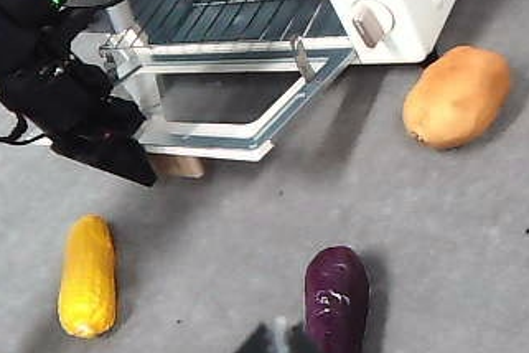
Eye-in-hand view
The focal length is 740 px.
**Report x, y, z in millimeters for the eggplant, relative to the camera, with axes x right, y down, z forward.**
(34, 52, 500)

**pos of the yellow corn cob relative to cam, x right, y down, z forward, in millimeters**
(-162, 82, 608)

**position of the potato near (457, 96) wrt camera, x right, y down, z forward, units millimeters?**
(124, -73, 536)

